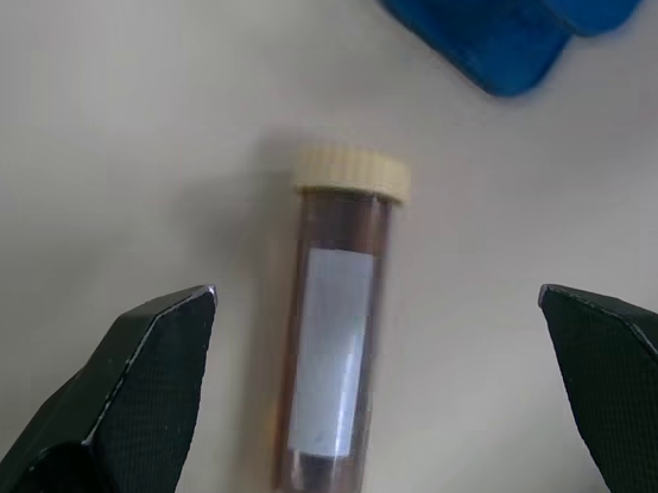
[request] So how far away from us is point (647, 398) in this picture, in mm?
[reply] 67 mm
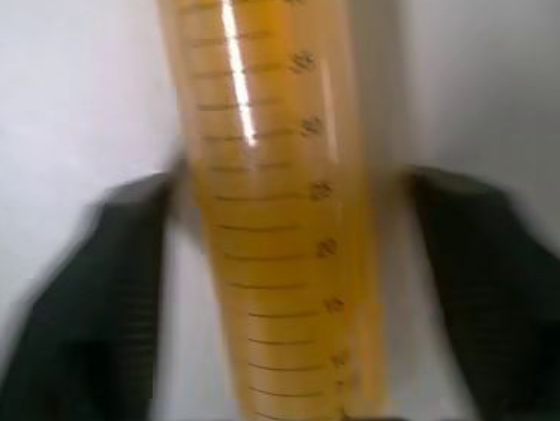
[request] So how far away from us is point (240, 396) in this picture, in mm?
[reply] 115 mm
